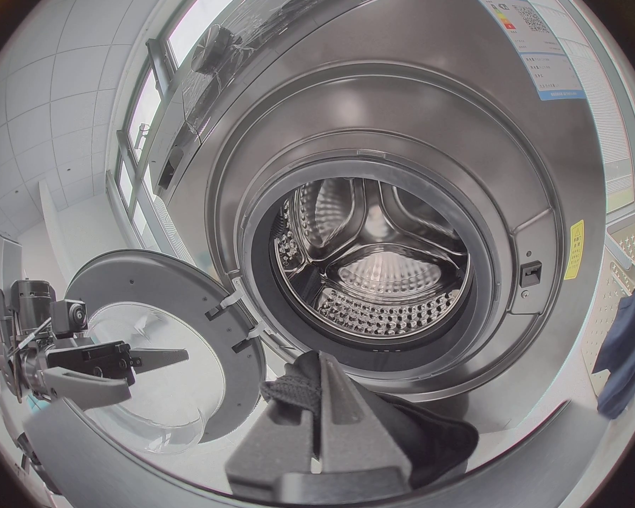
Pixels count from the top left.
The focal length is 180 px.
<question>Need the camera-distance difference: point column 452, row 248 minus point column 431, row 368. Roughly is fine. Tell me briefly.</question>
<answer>Point column 452, row 248 is 20 centimeters farther back.</answer>
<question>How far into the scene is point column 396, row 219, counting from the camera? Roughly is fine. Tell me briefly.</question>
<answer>That's 42 centimeters.</answer>
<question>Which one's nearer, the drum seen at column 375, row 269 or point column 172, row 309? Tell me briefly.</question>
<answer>Point column 172, row 309 is nearer the lens.</answer>
